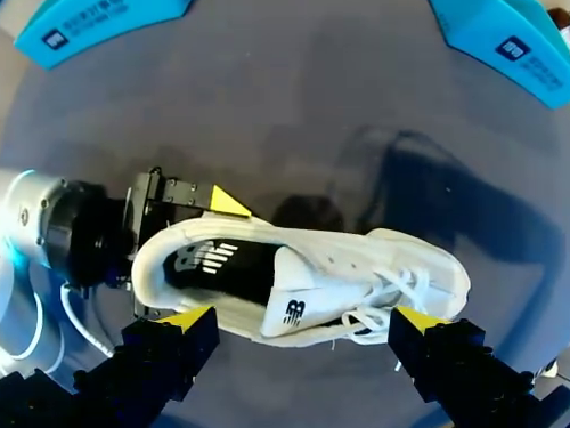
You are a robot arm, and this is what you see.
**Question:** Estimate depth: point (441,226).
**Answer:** 0.235 meters

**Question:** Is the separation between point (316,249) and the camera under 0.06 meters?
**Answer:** no

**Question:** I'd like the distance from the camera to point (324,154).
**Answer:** 0.237 meters

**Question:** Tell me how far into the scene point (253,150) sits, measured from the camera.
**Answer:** 0.236 meters

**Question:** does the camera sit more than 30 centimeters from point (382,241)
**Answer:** no

